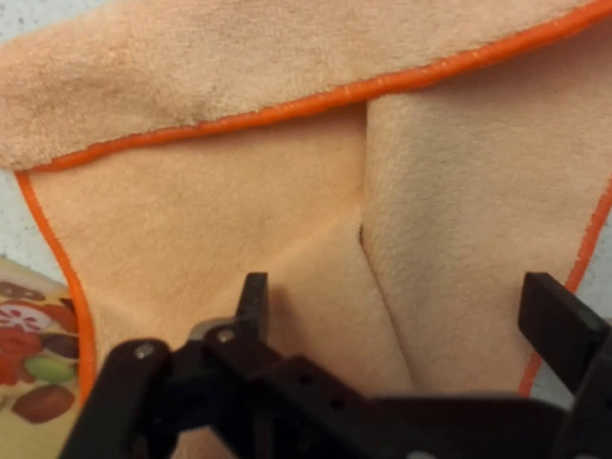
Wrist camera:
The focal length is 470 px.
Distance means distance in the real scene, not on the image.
Any idea how far the point at (284, 276) is from the point at (180, 270)? A rough figure will do.
Answer:
2in
Calculate the distance from the point at (361, 398) to the point at (413, 122). A rough figure will do.
Answer:
Around 4in, point to point.
Could you tell me how far apart the point at (333, 313) and the point at (55, 159) really are? A rough figure will do.
Answer:
The distance is about 5in.
Is the point at (333, 313) at less than 4in from the camera?
Answer:
No
What depth would a depth sensor at the camera report for the point at (284, 276)? A rough figure will do.
Answer:
7in.
Depth of the point at (362, 131) from the viewer? A rough figure will do.
Answer:
I'd estimate 7in.
